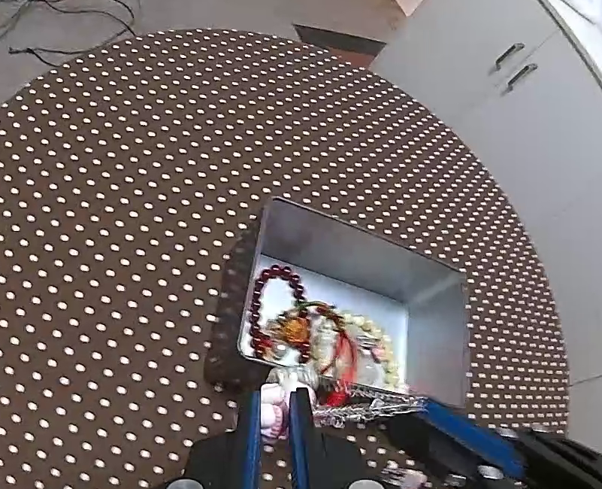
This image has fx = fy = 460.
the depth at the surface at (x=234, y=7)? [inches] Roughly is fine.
About 60 inches

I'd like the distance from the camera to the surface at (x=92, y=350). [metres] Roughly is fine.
About 0.24 metres

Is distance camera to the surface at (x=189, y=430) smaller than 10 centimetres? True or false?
False

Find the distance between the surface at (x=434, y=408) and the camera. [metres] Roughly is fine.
About 0.19 metres

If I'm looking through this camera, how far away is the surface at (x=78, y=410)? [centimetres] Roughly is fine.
About 22 centimetres

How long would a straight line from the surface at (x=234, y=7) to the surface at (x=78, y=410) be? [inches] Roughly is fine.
About 64 inches

